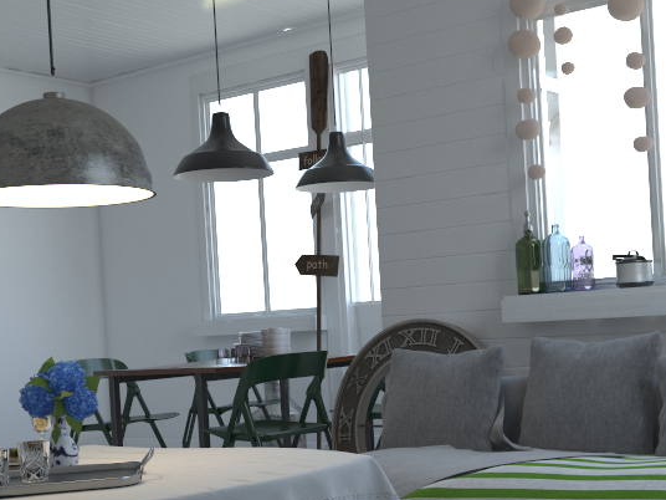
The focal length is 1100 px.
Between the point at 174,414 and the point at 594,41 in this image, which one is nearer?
the point at 594,41

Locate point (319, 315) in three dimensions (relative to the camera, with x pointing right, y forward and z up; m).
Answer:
(-0.11, 9.11, -0.54)

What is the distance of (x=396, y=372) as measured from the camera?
5.27 meters

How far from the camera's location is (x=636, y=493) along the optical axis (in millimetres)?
3691

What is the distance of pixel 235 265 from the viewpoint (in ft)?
33.2

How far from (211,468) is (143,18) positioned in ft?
20.9

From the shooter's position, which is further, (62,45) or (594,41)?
(62,45)

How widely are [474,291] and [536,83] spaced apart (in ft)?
3.59

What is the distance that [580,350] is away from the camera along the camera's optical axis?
4802 mm

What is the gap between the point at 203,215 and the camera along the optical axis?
10.3 meters

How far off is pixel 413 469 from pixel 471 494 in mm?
421

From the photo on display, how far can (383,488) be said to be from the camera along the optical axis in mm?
3478

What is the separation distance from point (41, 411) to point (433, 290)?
2.81m

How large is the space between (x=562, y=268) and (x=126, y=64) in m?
4.75

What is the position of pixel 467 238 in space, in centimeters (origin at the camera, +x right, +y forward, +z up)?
(70, 571, 6)

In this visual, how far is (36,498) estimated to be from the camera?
299 centimetres

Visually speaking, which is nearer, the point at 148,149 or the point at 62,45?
the point at 62,45

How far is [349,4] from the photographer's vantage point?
896 cm

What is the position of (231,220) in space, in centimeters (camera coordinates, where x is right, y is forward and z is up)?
(-92, 1017, 26)

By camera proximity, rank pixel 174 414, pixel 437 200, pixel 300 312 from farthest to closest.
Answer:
pixel 300 312 → pixel 174 414 → pixel 437 200

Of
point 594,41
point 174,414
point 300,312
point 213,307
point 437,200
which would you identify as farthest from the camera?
point 213,307

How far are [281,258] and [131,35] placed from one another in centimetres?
226

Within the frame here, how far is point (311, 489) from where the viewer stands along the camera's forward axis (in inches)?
127
